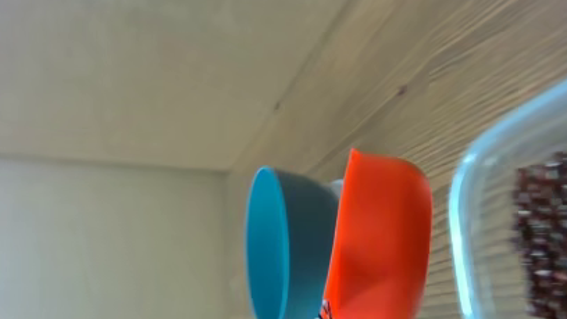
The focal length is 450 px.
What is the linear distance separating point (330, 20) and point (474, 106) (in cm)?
31.0

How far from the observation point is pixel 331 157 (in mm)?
562

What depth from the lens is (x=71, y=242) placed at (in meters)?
1.096

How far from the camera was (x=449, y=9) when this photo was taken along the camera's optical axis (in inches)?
13.65

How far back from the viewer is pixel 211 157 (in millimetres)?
1099

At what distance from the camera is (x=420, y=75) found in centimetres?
38.2

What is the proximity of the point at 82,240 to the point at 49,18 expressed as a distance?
2.149ft

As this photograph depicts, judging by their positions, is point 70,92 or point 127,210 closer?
point 70,92

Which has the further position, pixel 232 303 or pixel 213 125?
pixel 232 303

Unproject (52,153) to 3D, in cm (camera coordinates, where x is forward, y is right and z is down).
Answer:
(105.0, -50.0, -1.1)

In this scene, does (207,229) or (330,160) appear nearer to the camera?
(330,160)

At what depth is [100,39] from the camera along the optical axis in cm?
63.1

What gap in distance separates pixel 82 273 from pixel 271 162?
0.576 meters

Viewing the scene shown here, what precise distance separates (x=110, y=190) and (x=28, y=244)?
0.678ft

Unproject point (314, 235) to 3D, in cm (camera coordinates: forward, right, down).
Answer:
(38.9, 2.8, 6.6)

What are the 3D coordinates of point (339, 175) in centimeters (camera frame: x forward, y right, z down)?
(53.5, 6.9, 2.0)

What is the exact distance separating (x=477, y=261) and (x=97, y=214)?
106.3 centimetres

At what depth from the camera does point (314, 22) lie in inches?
23.10

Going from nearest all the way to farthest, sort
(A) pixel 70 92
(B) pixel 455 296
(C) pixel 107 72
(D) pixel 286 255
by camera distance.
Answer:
(B) pixel 455 296
(D) pixel 286 255
(C) pixel 107 72
(A) pixel 70 92

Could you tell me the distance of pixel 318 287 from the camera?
39.2 cm

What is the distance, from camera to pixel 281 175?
1.374 feet

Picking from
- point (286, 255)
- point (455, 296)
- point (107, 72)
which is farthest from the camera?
point (107, 72)

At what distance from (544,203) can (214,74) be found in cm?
58.0
